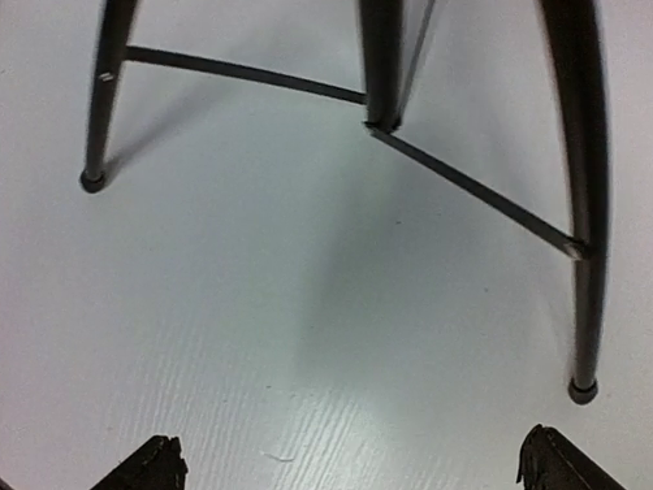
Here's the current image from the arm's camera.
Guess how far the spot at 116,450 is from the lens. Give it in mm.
269 millimetres
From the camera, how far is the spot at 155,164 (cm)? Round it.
30 centimetres
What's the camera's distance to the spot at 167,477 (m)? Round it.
0.09 metres
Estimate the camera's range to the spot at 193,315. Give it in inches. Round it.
11 inches
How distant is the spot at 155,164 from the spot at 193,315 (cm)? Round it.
11 centimetres
